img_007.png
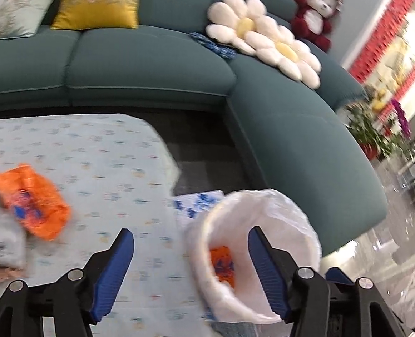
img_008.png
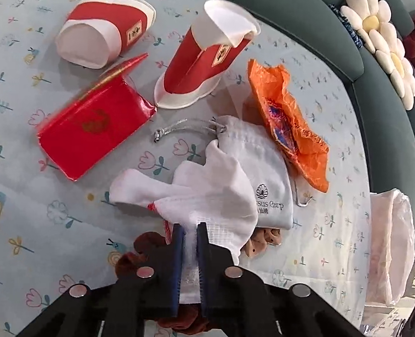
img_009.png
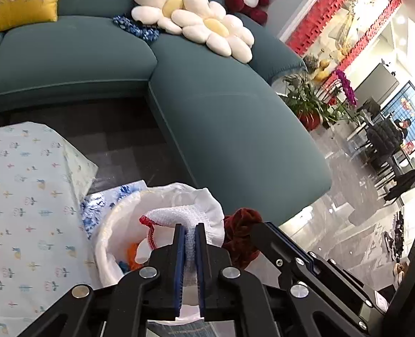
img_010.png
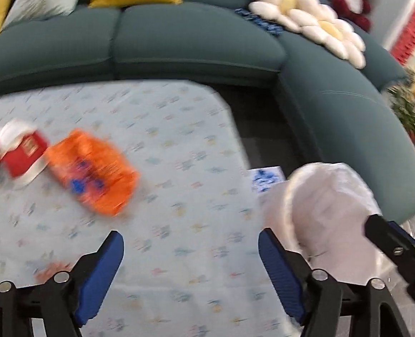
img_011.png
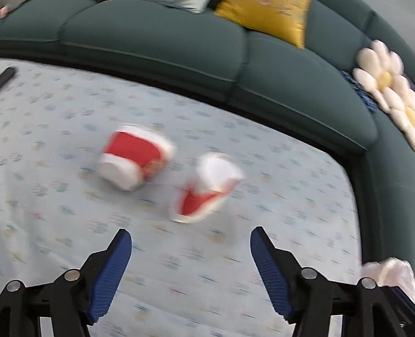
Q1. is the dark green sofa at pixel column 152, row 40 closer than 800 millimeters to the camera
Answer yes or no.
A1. yes

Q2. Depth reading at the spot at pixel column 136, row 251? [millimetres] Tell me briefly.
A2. 238 millimeters from the camera.

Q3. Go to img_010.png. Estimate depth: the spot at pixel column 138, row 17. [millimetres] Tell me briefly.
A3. Its depth is about 706 millimeters.

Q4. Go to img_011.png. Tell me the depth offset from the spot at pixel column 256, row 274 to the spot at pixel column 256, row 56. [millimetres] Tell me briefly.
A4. I'd say 462 millimeters.

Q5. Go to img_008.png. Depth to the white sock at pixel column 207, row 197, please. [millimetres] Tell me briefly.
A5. About 132 millimeters.

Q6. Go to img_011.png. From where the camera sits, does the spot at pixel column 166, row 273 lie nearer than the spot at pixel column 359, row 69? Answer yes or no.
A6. yes

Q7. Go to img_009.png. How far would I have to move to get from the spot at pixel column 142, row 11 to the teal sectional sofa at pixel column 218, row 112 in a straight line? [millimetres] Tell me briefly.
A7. They're about 797 millimeters apart.

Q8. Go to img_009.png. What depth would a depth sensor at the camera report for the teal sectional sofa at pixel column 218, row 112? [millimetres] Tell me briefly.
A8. It's about 751 millimeters away.

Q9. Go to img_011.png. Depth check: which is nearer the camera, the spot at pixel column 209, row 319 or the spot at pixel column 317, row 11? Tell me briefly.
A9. Should be the spot at pixel column 209, row 319.

